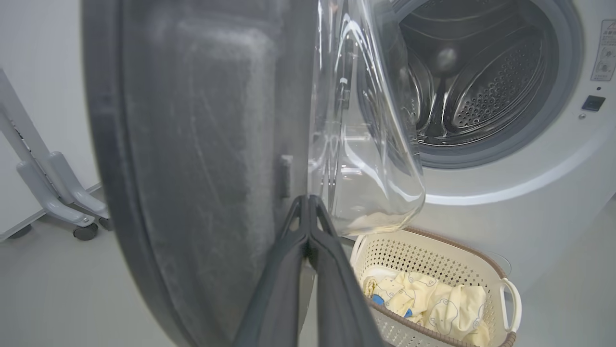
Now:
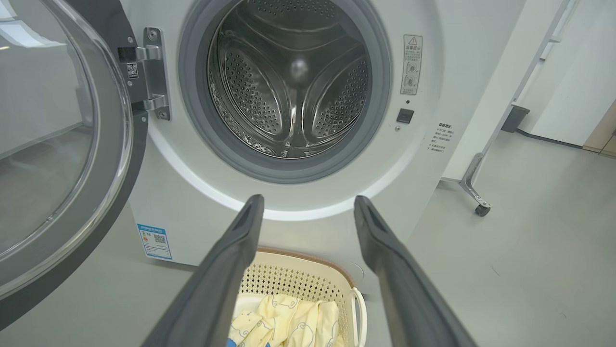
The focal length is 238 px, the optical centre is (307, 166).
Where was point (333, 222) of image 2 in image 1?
[485, 211]
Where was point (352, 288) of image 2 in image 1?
[502, 278]
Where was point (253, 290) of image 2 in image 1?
[388, 264]
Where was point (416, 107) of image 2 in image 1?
[607, 94]
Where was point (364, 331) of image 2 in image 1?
[517, 317]
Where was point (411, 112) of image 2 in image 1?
[601, 99]
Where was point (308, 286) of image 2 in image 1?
[445, 271]
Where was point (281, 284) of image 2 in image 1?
[416, 264]
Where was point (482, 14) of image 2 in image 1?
out of view
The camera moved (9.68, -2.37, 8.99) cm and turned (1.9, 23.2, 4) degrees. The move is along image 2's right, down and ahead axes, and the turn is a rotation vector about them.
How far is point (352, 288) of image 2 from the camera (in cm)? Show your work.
Match in image 1: (502, 278)
Lens distortion: too large to triangulate
Depth: about 45.6 cm
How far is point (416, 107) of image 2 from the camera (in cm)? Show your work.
Match in image 1: (607, 94)
Lens distortion: too large to triangulate
Depth: about 36.6 cm
